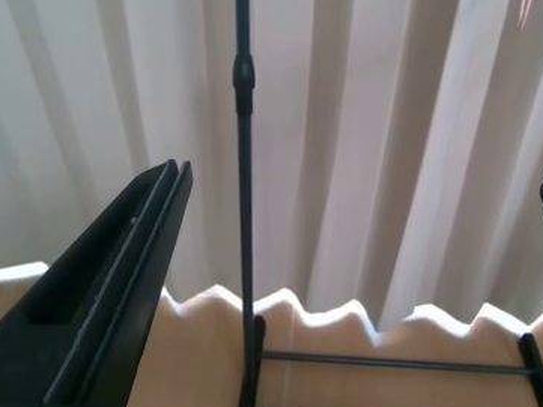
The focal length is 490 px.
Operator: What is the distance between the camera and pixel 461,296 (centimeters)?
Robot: 130.7cm
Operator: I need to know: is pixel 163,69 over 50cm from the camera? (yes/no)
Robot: yes
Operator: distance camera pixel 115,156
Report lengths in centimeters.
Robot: 119.2cm
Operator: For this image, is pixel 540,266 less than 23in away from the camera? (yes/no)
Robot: no
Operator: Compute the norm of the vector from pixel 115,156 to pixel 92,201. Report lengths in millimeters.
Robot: 171mm
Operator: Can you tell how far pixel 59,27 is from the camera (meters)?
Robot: 1.014m
